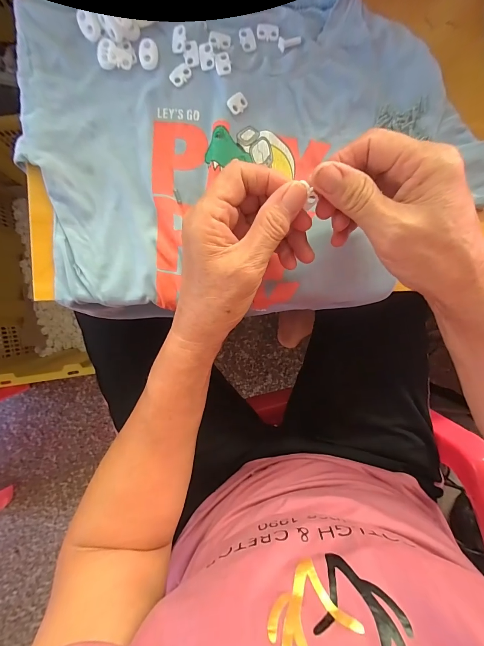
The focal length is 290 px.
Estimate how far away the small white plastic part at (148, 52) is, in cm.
24.3
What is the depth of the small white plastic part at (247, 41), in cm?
24.7
